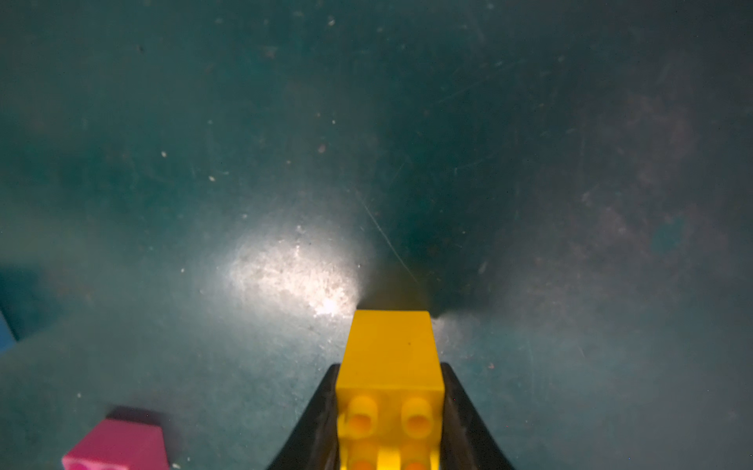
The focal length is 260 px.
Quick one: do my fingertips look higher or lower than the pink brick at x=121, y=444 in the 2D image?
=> higher
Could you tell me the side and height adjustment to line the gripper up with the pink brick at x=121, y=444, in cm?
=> 13.1 cm left and 6.1 cm down
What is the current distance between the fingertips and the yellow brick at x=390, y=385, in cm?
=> approx. 2.3 cm
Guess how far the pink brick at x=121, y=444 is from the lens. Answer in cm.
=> approx. 13.3 cm
